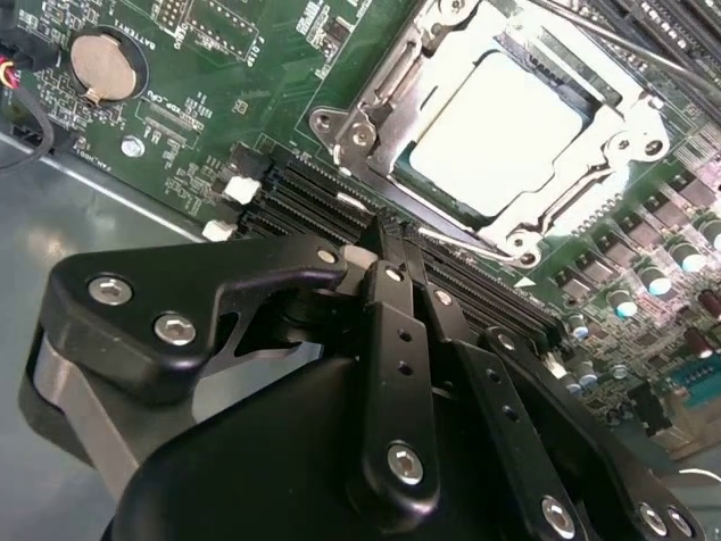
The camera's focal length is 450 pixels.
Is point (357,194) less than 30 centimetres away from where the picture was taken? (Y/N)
Y.
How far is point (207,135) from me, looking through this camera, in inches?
About 6.1 inches.
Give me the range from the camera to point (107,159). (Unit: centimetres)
About 16.3 centimetres.
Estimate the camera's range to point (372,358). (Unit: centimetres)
About 8.1 centimetres.
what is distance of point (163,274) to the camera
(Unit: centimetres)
About 7.9 centimetres.
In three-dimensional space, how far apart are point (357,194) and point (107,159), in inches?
About 3.6 inches.
